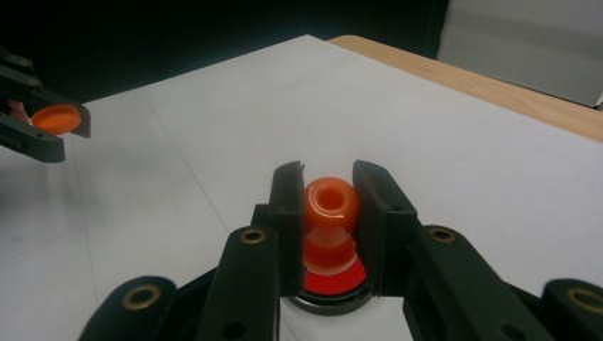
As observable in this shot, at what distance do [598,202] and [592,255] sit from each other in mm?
52

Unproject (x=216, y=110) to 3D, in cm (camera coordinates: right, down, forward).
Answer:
(-10.1, -7.2, 37.0)

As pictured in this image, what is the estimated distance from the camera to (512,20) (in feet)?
4.155

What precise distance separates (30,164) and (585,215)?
48.7 centimetres

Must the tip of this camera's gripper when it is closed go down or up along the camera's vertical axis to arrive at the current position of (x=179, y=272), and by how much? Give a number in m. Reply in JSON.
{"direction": "down", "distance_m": 0.062}

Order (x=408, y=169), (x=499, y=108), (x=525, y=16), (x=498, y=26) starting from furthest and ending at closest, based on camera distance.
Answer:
(x=498, y=26), (x=525, y=16), (x=499, y=108), (x=408, y=169)

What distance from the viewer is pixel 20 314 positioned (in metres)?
0.193

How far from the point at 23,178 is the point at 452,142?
0.413 meters

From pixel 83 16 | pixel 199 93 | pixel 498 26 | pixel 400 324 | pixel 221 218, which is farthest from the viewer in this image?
pixel 498 26

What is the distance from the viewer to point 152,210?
0.252 m

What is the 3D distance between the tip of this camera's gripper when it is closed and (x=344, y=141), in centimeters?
19.4

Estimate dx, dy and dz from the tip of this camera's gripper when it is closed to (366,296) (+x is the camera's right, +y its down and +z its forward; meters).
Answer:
(0.028, 0.064, 0.059)

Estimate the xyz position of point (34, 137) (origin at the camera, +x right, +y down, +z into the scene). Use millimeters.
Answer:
(-169, -21, 195)

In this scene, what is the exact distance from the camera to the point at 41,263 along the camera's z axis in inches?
8.71

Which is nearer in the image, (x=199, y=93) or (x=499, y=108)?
(x=499, y=108)

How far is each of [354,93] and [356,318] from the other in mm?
268

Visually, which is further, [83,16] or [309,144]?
[83,16]

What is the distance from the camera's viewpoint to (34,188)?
11.35 inches

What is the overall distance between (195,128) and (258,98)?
86mm

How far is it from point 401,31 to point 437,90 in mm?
832

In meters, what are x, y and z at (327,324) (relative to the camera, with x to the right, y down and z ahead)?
(0.015, 0.086, 0.171)

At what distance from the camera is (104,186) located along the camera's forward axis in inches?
11.06

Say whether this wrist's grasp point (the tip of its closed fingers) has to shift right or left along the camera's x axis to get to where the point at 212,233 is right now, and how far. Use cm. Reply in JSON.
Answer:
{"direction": "left", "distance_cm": 7.4}

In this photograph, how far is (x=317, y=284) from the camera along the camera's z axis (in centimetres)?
17.7

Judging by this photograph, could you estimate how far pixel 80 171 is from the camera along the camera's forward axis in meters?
0.301

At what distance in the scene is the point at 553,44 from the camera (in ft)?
3.963

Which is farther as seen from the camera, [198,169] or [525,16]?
[525,16]
